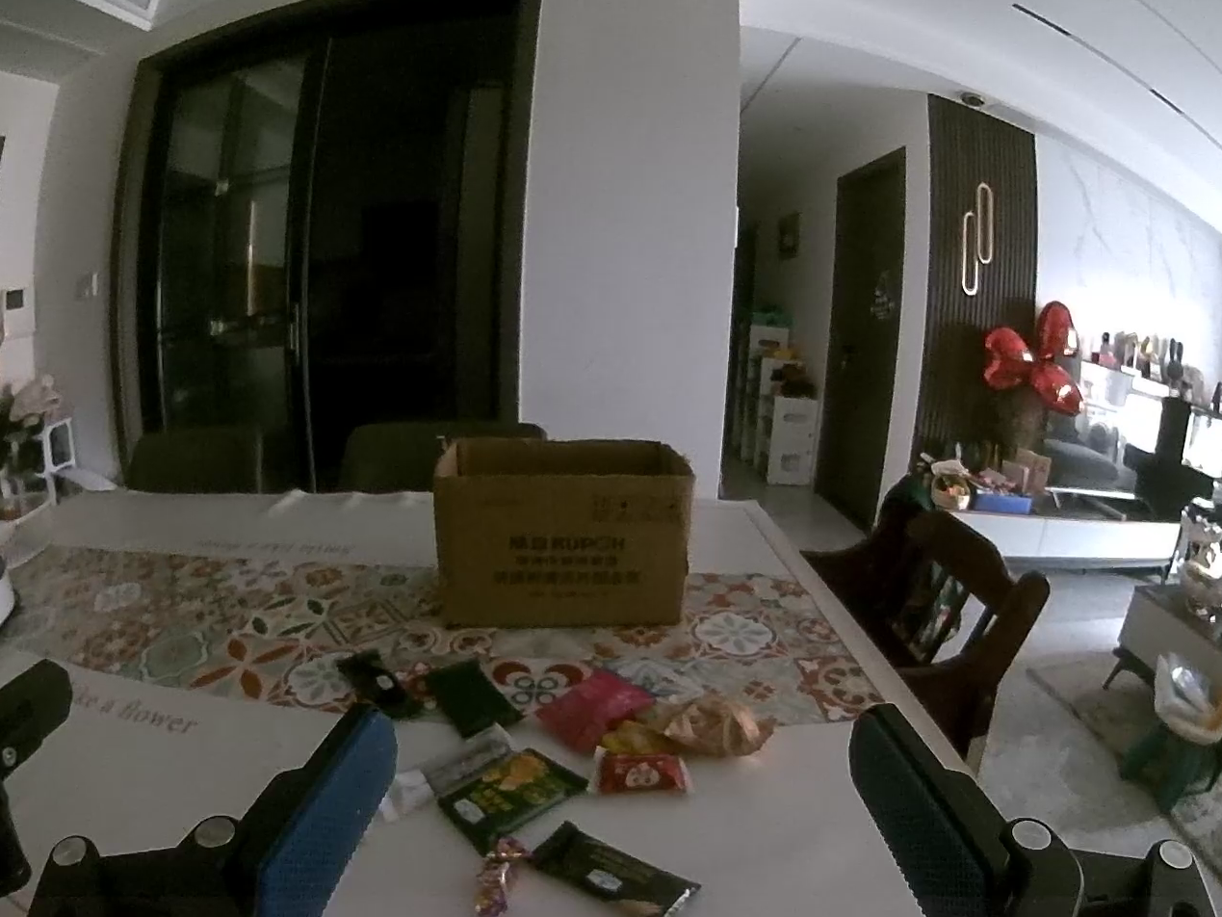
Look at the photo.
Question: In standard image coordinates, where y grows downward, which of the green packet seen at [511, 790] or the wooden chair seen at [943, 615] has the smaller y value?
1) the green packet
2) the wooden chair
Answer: 2)

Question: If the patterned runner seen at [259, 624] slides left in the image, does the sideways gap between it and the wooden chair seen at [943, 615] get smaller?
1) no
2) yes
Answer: 1)

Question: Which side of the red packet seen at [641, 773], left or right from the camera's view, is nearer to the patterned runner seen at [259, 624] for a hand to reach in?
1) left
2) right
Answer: 1)

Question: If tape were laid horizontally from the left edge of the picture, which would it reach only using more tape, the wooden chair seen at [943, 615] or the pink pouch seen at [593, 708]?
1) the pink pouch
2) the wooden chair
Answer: 2)

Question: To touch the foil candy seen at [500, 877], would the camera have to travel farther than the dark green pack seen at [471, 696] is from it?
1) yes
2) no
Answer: 2)

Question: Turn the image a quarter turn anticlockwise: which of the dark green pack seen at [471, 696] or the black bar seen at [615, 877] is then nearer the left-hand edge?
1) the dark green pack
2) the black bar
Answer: 1)

